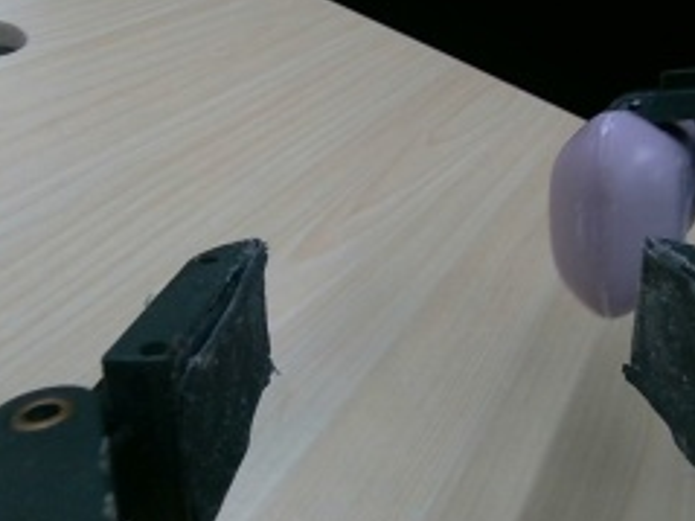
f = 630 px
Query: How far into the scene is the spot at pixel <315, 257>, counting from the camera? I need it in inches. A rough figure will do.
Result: About 13 in from the camera.
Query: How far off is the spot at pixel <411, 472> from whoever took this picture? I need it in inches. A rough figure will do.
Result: It's roughly 10 in from the lens.
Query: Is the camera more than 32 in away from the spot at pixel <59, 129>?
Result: No.
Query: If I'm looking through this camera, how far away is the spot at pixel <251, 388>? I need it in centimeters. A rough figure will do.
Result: 9 cm, roughly.
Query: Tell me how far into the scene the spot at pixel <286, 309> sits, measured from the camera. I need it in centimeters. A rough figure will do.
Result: Looks like 29 cm.
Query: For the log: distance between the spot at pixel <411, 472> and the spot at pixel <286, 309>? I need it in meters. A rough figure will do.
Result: I get 0.09 m.
